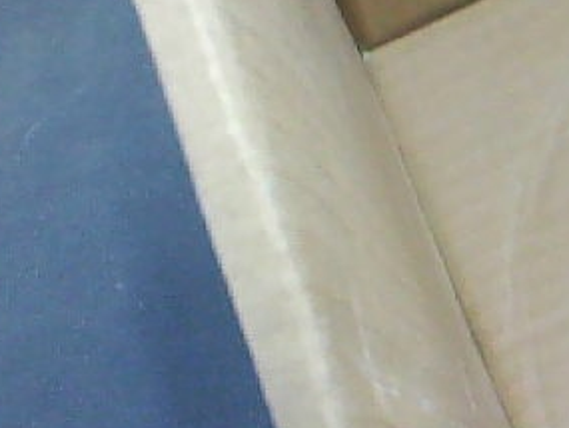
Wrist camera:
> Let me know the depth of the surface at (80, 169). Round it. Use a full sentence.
The distance from the camera to the surface at (80, 169) is 63 centimeters.
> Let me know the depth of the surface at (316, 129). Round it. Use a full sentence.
The distance from the camera to the surface at (316, 129) is 15 centimeters.
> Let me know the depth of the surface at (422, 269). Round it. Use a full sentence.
The distance from the camera to the surface at (422, 269) is 23 centimeters.
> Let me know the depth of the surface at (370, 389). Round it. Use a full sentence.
The distance from the camera to the surface at (370, 389) is 11 centimeters.
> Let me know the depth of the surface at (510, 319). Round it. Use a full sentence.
The distance from the camera to the surface at (510, 319) is 28 centimeters.
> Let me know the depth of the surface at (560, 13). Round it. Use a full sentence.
The distance from the camera to the surface at (560, 13) is 32 centimeters.
